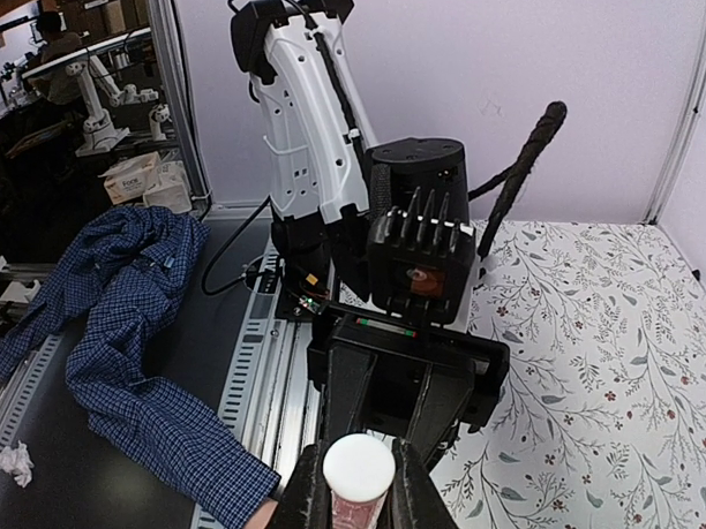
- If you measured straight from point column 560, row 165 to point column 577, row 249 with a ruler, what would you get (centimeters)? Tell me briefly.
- Going straight from point column 560, row 165 to point column 577, row 249 covers 17.9 centimeters.
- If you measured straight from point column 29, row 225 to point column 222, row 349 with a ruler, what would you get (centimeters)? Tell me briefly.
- Going straight from point column 29, row 225 to point column 222, row 349 covers 277.4 centimeters.
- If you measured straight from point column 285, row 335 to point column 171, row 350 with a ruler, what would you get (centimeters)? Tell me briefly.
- Going straight from point column 285, row 335 to point column 171, row 350 covers 17.3 centimeters.
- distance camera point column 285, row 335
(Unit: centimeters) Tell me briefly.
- The z-distance from the camera to point column 285, row 335 is 54.6 centimeters.
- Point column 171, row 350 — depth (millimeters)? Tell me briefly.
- Relative to the camera, point column 171, row 350 sits at a depth of 525 millimeters.
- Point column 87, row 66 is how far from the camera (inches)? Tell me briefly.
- The z-distance from the camera to point column 87, row 66 is 35.9 inches.
